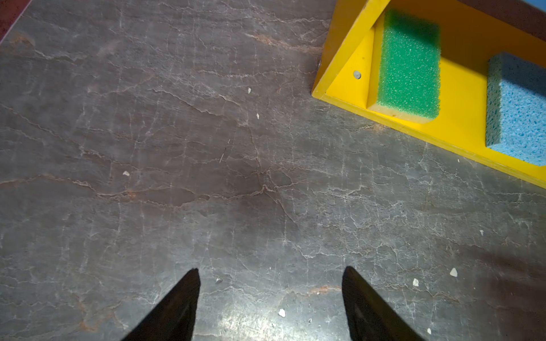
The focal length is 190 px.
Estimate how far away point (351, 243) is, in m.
0.198
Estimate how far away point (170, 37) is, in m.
0.209
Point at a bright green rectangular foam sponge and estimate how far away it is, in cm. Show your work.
Position in the image: (404, 76)
Edge pixels: (402, 118), (411, 15)
Span in pixels = √((411 − 402)² + (118 − 15)²) = 103 px
Physical span ≈ 11.3 cm
Depth = focal length × physical span ÷ span in pixels = 190 × 11.3 ÷ 103 = 20.8 cm
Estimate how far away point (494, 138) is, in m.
0.221
